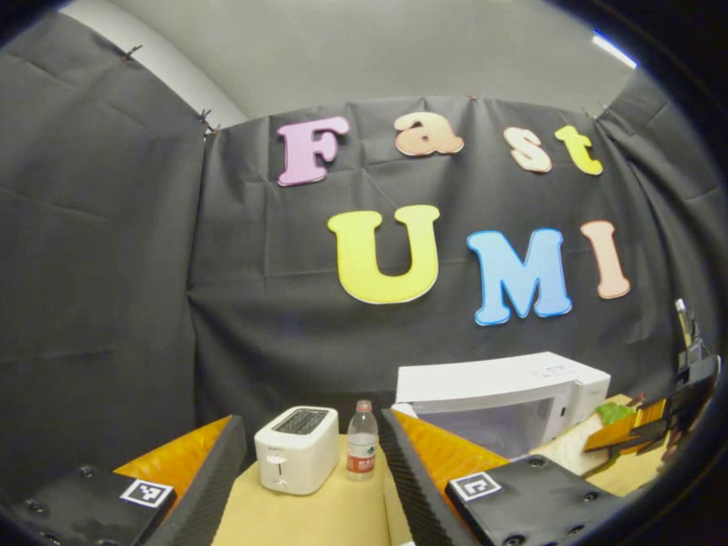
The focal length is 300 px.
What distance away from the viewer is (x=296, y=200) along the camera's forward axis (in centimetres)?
97.3

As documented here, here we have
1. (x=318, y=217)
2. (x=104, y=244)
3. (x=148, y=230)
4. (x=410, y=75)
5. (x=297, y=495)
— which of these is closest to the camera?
(x=297, y=495)

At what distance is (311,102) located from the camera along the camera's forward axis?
2.391 metres

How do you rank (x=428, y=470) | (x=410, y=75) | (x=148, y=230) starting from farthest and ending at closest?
(x=410, y=75) → (x=148, y=230) → (x=428, y=470)

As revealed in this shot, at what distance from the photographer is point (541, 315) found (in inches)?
32.08

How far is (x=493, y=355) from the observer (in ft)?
2.642

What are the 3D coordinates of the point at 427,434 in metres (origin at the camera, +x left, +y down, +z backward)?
(-0.035, 0.087, -0.119)

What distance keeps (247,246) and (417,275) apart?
0.568m

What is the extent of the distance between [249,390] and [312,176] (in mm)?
889

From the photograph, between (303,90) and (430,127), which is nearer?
(430,127)

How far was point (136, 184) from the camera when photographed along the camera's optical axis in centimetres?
66.2

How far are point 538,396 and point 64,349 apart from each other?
98.4cm

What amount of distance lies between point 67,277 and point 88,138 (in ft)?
1.601

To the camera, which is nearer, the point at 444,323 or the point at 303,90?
the point at 444,323

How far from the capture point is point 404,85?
2.159 meters

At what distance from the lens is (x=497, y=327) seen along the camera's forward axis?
82.3 centimetres

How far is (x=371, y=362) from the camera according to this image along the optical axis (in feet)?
2.677

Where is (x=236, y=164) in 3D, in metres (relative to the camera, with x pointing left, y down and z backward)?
(0.513, -0.534, -1.054)

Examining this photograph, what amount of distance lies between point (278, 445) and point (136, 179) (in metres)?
0.944

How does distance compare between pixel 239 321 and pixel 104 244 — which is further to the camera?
pixel 239 321

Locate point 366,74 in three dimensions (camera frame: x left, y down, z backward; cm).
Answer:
(-14.4, -204.1, -205.2)

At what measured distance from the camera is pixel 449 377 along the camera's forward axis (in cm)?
57.6

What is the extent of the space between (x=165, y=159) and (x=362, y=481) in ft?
4.258
